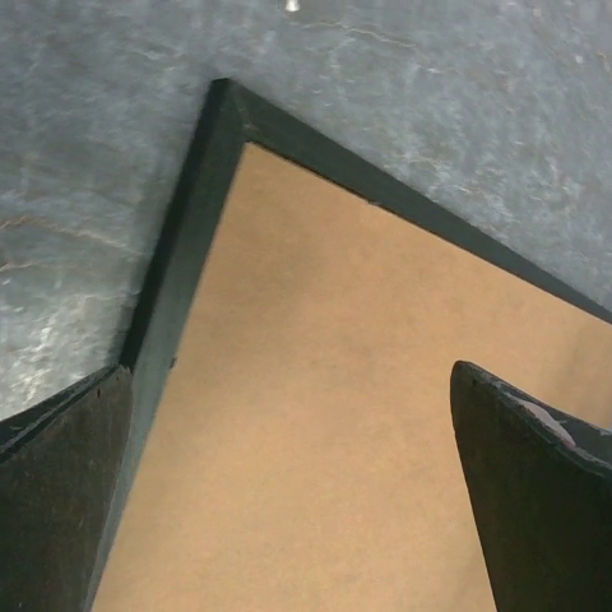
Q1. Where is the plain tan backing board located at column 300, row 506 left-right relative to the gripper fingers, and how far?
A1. right: 0.4 cm

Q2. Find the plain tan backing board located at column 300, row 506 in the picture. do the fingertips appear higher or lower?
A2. higher

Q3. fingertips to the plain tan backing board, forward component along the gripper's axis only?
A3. roughly 1.9 cm

